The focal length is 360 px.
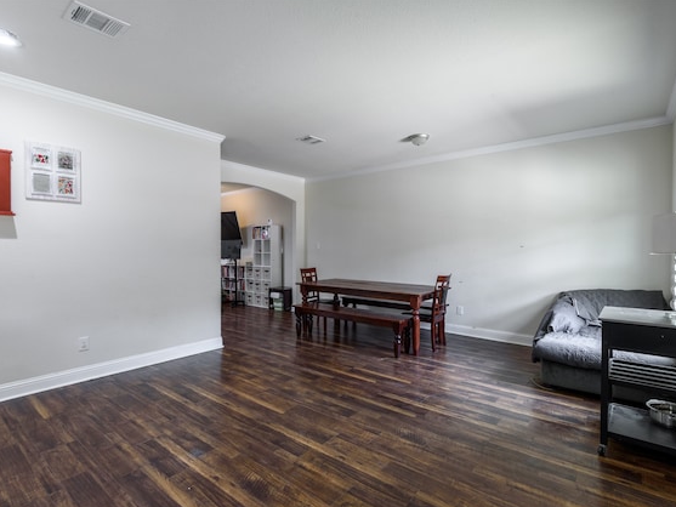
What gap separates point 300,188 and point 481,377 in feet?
15.7

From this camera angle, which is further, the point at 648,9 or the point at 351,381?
the point at 351,381

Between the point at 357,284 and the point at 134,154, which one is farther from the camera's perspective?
the point at 357,284

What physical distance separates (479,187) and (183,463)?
4.53 metres

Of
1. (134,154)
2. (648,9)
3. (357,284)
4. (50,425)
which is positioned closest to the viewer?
(648,9)

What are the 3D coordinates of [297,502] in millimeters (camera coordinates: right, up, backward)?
(-190, -1190, -1704)

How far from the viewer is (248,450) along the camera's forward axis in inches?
84.6

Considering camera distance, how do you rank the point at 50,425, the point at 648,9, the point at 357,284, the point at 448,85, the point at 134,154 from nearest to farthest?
1. the point at 648,9
2. the point at 50,425
3. the point at 448,85
4. the point at 134,154
5. the point at 357,284

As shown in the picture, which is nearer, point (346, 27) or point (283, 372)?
point (346, 27)

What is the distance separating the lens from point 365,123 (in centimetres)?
389

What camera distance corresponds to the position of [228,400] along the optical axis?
2.86 meters

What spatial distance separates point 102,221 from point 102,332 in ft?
3.50

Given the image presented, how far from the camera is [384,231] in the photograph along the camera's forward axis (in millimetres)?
5860

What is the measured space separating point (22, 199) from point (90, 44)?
1.47 meters

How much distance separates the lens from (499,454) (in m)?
2.10

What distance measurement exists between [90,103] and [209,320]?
252 centimetres

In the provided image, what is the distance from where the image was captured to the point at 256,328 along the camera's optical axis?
18.1 ft

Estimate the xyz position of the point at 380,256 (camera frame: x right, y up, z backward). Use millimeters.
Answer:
(702, -51, -5886)

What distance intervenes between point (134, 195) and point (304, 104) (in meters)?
1.95

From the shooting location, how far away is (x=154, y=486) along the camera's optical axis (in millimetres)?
1833

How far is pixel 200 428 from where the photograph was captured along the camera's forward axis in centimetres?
242

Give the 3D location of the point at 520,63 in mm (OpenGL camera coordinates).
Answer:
(1338, 1394, -2620)

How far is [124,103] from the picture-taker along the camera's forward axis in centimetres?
343
